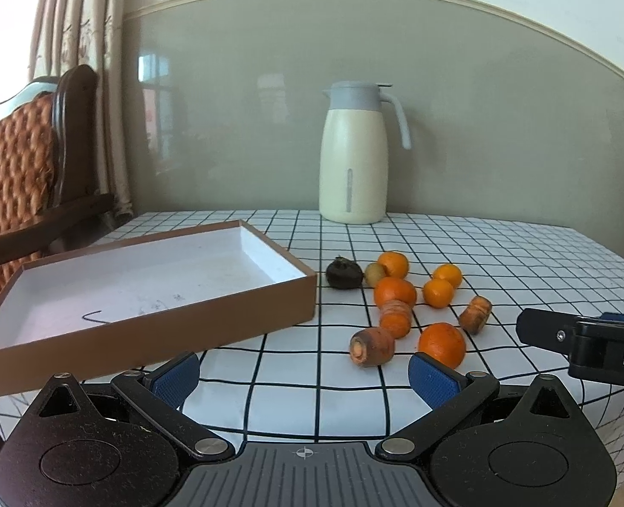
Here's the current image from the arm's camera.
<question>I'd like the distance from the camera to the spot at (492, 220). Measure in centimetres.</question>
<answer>68.1 cm</answer>
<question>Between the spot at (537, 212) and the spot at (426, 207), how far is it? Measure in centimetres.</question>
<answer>33.9 cm</answer>
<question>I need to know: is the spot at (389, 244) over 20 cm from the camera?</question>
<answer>yes</answer>
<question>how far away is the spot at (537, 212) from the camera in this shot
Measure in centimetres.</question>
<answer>69.5 cm</answer>
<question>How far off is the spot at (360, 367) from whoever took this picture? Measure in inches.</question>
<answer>9.1 in</answer>
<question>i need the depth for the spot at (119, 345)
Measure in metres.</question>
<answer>0.203 m</answer>
